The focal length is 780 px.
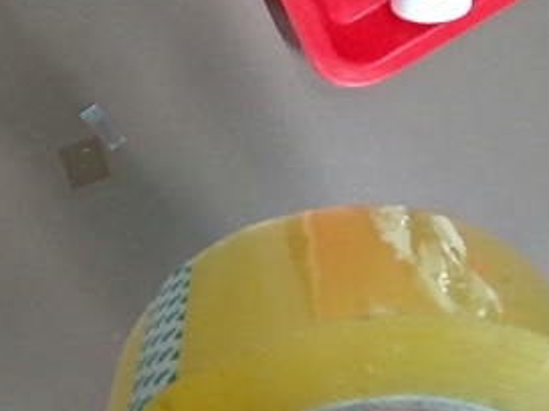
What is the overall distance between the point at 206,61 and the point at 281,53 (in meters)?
0.044

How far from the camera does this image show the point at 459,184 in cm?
56.7

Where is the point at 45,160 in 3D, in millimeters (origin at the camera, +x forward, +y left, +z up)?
(429, 129, 25)

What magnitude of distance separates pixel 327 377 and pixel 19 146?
0.334 metres

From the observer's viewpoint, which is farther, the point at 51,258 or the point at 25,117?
the point at 51,258

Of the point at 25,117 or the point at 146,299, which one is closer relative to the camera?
the point at 25,117

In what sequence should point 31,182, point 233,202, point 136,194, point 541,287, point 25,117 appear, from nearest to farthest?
1. point 541,287
2. point 25,117
3. point 31,182
4. point 136,194
5. point 233,202

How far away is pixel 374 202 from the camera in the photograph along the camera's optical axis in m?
0.561

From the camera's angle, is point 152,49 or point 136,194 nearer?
point 152,49

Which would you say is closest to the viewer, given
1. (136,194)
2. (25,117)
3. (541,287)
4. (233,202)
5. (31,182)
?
(541,287)

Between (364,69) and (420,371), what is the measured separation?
337 millimetres

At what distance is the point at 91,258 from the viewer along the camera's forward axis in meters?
0.487

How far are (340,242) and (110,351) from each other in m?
0.430

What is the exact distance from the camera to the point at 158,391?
0.124 meters

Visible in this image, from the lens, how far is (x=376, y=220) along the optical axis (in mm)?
158

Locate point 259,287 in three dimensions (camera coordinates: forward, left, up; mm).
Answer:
(140, 3, -15)

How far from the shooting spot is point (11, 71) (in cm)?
38.8

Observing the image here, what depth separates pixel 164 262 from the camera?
1.681ft

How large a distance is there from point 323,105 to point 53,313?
220mm

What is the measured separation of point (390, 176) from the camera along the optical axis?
537 mm

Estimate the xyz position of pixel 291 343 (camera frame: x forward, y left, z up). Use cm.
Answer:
(12.1, -0.2, -2.1)

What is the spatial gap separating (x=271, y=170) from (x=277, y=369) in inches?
14.80

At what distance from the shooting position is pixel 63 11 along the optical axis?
0.379 metres
